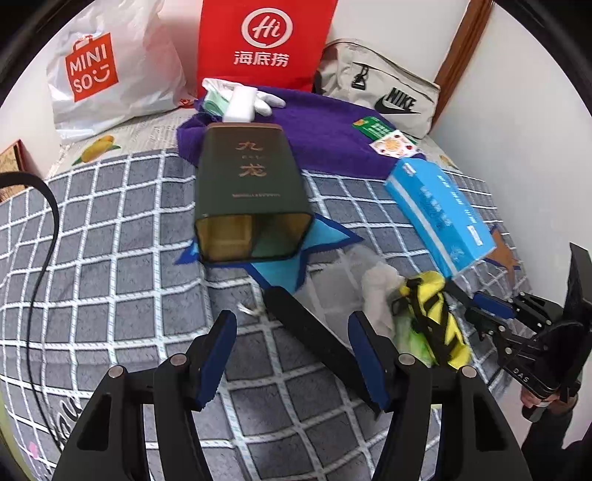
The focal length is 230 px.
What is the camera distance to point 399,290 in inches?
6.83

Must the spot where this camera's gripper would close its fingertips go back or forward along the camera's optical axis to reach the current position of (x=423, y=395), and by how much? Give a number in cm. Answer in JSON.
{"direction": "back", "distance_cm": 7.7}

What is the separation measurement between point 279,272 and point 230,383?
95 mm

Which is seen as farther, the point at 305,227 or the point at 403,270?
the point at 403,270

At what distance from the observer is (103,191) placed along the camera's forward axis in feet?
0.568

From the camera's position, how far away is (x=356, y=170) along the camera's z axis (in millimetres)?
270

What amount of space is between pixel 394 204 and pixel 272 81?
0.316 m

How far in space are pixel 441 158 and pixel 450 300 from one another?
43.1cm

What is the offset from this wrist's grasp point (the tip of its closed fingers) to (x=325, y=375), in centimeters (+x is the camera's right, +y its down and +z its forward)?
(2.5, 5.2, 2.0)

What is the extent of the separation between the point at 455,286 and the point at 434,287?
0.069 metres

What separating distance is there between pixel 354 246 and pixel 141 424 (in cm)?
21.2

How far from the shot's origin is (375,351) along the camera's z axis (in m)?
0.079

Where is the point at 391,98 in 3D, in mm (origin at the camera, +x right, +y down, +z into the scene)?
(217, -345, 373)

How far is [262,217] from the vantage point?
13.9cm

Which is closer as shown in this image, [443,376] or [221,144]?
[443,376]

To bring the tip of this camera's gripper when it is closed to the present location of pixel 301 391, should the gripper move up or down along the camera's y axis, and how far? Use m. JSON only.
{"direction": "down", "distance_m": 0.060}

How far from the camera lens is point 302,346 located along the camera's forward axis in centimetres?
15.7

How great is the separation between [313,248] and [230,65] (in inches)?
14.24

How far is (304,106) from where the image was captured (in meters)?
0.360

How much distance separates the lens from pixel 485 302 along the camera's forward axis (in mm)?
182

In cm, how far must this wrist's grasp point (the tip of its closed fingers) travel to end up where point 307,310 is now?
3.4

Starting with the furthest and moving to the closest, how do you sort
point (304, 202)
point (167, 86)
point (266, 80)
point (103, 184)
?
point (266, 80)
point (167, 86)
point (103, 184)
point (304, 202)

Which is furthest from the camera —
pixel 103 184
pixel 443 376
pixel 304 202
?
pixel 103 184

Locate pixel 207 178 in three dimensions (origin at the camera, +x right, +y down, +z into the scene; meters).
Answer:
(-0.058, -0.053, 0.141)

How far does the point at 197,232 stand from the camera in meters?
0.138

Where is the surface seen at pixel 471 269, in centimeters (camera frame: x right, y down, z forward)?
(25.2, 1.8, 24.6)

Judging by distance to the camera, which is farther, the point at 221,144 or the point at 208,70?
the point at 208,70
